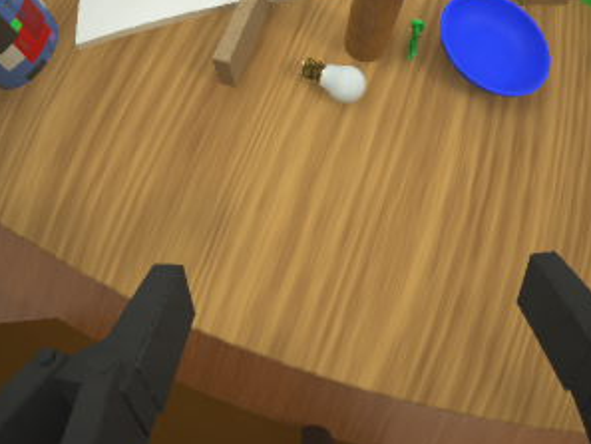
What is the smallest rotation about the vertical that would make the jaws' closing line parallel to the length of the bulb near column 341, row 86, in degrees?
26

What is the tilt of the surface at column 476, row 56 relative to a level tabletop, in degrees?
0

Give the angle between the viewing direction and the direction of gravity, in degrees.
8

